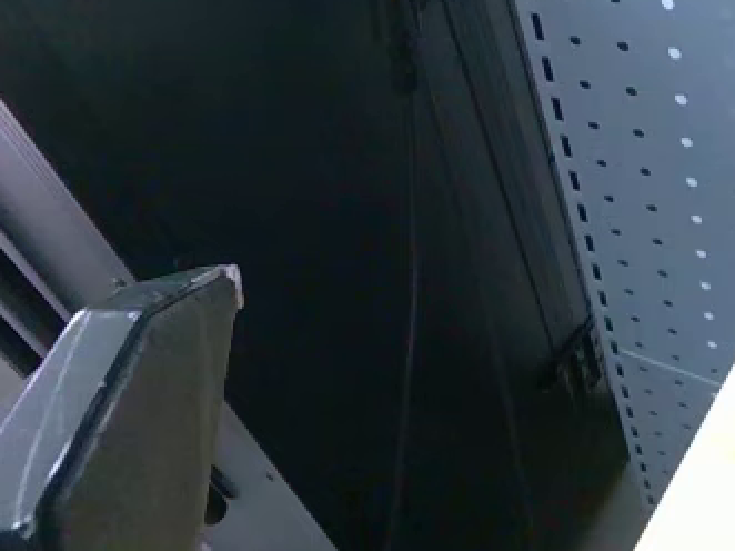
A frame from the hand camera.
i need the depth for the surface at <711, 196>
Tell me briefly.
That's 18.8 inches.
i need the depth for the surface at <103, 325>
Tell me briefly.
That's 3.2 inches.
i need the depth for the surface at <52, 92>
Tell me briefly.
That's 14.9 inches.
i need the depth for the surface at <41, 125>
Tell me briefly.
That's 14.9 inches.
i need the depth for the surface at <180, 365>
Tell me briefly.
That's 3.4 inches.
i need the depth for the surface at <729, 449>
Tell me briefly.
That's 10.9 inches.
Checking: how far is the surface at <618, 238> from my camera right now? Tell me briefly.
I'd estimate 22.6 inches.
I want to know how far the surface at <711, 196> is from the surface at <103, 325>. Tell me briefly.
Roughly 18.0 inches.
